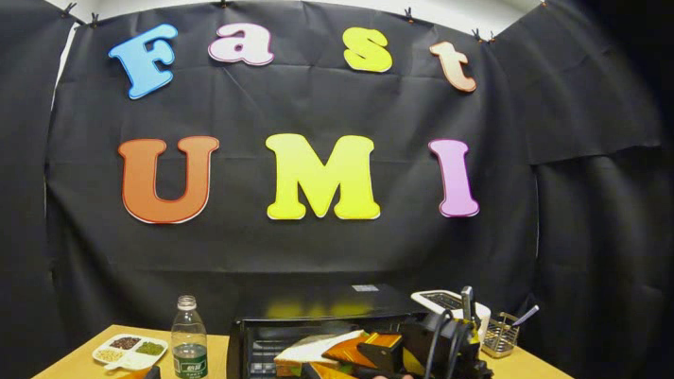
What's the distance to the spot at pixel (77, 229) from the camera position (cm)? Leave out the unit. 60.6
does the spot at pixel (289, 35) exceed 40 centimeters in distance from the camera yes
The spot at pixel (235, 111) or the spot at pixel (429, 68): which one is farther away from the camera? spot at pixel (429, 68)
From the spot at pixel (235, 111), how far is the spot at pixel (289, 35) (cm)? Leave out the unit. 43.3
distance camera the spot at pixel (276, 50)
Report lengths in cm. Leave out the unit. 96.8
